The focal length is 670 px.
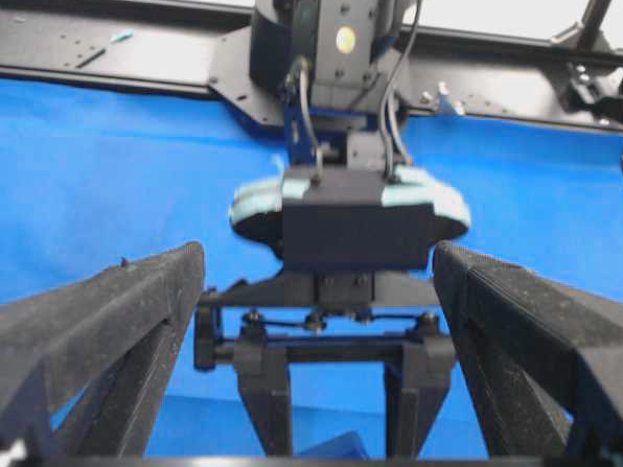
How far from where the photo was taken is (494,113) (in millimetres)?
678

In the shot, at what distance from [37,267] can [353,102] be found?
0.999 feet

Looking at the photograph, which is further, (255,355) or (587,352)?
(255,355)

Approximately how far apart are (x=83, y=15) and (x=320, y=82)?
22.13 inches

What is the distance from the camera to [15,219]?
0.529 m

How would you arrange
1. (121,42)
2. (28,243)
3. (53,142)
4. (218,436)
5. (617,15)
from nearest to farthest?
(218,436) → (28,243) → (53,142) → (121,42) → (617,15)

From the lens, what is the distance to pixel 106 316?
0.108 metres

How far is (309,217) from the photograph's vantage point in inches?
10.02

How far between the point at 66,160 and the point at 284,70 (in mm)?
212

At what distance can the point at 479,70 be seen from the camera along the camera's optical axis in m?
0.758

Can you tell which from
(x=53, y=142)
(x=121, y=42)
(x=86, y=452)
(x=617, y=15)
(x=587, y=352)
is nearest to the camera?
(x=587, y=352)

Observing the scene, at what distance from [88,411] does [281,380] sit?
0.571 feet

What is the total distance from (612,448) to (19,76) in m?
0.667

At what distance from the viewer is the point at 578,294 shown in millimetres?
118

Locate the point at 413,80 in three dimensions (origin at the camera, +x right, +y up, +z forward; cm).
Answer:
(11.2, 16.7, 73.0)

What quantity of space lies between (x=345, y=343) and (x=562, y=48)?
613 millimetres

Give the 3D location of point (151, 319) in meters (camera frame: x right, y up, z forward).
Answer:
(-0.031, -0.017, 0.129)

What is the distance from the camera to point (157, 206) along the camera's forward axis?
554 millimetres

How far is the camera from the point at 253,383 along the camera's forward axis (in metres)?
0.296

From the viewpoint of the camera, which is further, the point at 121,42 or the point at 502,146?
the point at 121,42

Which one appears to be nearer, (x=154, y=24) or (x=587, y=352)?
(x=587, y=352)

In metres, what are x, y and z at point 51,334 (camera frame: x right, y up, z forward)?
(-0.039, -0.015, 0.098)

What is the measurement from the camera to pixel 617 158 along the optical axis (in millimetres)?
648
